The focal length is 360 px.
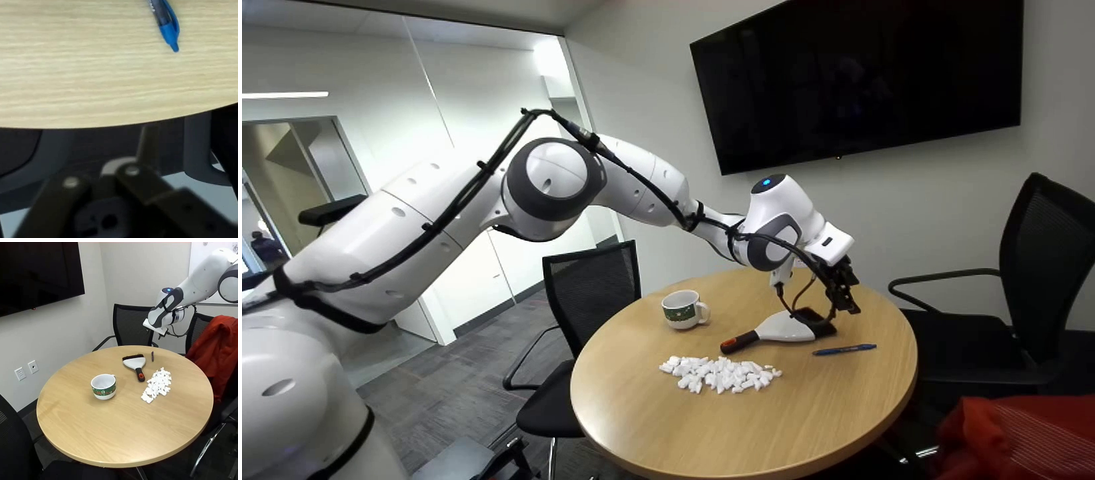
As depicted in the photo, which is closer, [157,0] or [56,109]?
[157,0]

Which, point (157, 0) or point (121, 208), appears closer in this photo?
point (121, 208)

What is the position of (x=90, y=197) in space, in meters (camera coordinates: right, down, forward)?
(-0.008, 0.024, 0.116)

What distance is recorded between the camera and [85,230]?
116mm

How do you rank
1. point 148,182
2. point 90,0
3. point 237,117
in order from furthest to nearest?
point 237,117 → point 90,0 → point 148,182

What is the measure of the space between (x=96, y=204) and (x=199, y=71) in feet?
0.766

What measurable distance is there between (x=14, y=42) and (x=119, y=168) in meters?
0.172

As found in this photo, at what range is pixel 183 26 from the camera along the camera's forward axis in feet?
0.945

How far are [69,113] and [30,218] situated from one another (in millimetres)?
211

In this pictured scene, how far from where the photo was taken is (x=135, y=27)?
0.910 feet

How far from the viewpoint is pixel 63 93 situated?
0.973 feet

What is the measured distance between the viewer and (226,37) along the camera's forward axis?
0.306 metres

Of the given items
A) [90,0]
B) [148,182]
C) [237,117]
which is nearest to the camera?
[148,182]

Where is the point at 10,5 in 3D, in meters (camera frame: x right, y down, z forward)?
(-0.069, -0.074, 0.245)

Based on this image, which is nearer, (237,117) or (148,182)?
(148,182)

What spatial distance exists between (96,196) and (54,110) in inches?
7.66

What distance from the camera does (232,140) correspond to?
629mm

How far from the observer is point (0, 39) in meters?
0.259

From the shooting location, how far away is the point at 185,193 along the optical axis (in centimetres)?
9.8

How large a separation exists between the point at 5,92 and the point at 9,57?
3.0cm

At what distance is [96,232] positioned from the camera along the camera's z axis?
0.390 ft

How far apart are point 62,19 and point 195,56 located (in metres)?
0.119

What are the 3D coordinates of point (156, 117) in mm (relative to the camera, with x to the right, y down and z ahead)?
(36, -1, 340)
